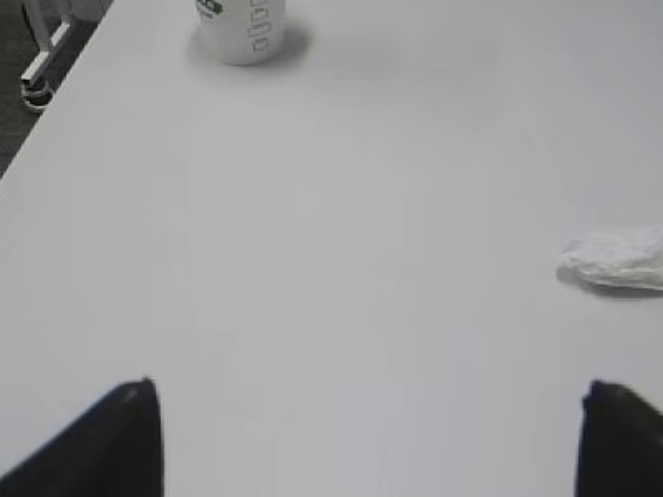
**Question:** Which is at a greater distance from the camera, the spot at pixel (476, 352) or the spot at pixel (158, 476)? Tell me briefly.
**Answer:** The spot at pixel (476, 352) is further.

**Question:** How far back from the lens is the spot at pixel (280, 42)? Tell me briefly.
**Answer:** It's 0.608 metres away.

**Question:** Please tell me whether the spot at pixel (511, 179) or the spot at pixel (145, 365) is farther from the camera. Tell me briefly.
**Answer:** The spot at pixel (511, 179) lies farther out.

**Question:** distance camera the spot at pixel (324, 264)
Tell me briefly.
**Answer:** Maybe 0.465 metres.

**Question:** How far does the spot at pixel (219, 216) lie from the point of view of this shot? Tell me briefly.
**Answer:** About 0.493 metres from the camera.

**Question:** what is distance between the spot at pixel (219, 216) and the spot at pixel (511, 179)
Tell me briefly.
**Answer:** About 0.184 metres.

